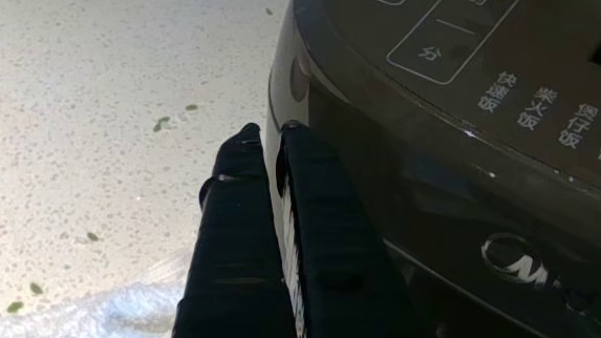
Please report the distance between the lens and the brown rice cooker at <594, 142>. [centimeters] 16.5 centimetres.
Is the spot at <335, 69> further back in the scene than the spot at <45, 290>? No.
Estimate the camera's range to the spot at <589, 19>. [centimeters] 19.1 centimetres.
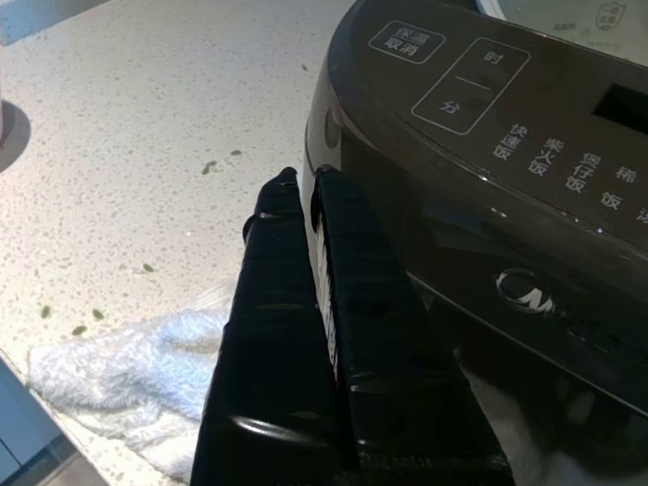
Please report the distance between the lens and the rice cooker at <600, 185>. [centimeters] 16.1 centimetres.
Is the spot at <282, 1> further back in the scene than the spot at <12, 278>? Yes.
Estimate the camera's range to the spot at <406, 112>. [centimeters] 18.0 centimetres.
